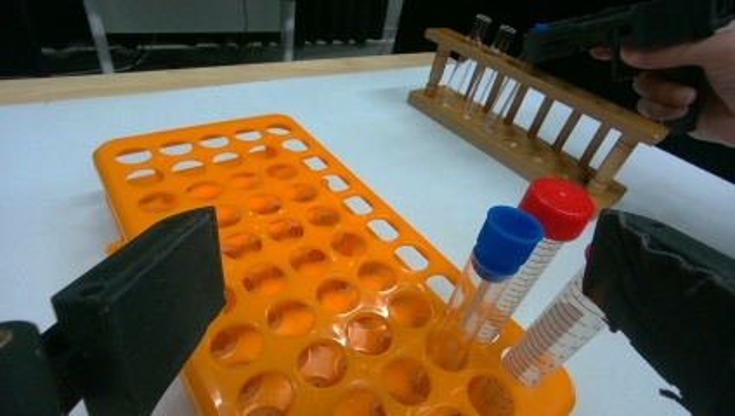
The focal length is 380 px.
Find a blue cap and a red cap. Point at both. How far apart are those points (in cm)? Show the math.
Blue cap: pixel (512, 233), depth ≈ 10.9 cm
Red cap: pixel (557, 201), depth ≈ 11.6 cm
Gap in the image plane ≈ 1.9 cm
Depth gap = 11.6 - 10.9 = 0.7 cm
Distance = √(gap in the image plane² + depth gap²) = √(1.9² + 0.7²) = 2.0 cm
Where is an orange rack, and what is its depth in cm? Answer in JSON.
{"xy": [312, 347], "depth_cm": 14.3}
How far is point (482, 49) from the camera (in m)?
0.377
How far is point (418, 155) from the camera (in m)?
0.361
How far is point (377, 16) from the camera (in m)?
2.551
